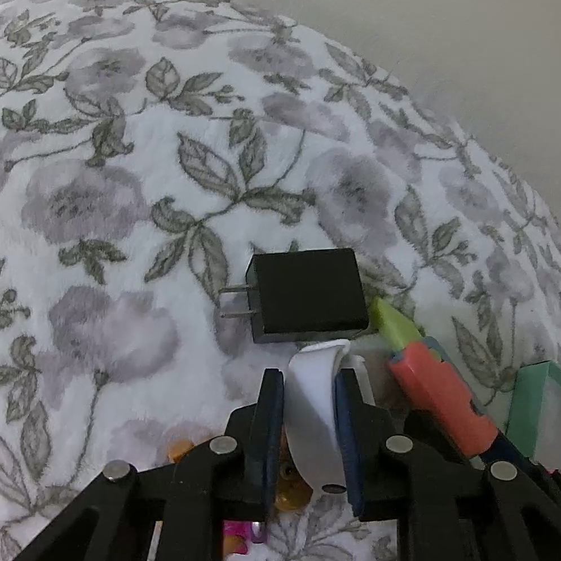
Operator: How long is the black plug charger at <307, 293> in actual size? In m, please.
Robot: 0.066 meters
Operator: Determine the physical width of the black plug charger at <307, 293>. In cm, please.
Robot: 4.2 centimeters
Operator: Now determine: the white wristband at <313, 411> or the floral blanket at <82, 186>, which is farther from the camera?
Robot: The floral blanket
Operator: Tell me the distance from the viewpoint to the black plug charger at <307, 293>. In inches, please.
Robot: 6.2 inches
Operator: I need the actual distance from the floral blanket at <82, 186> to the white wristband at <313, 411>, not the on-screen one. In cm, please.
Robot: 16.7 centimeters
